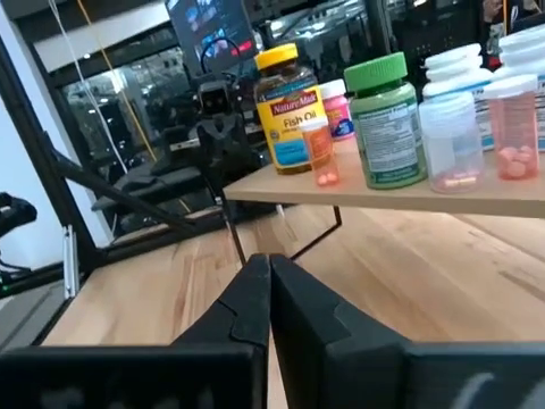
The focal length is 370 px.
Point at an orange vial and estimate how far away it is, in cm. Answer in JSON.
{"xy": [509, 94], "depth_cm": 22.5}
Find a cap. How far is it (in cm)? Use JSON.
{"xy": [383, 69], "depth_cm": 26.6}
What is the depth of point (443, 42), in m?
2.16
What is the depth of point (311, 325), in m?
0.07
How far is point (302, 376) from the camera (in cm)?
7.1
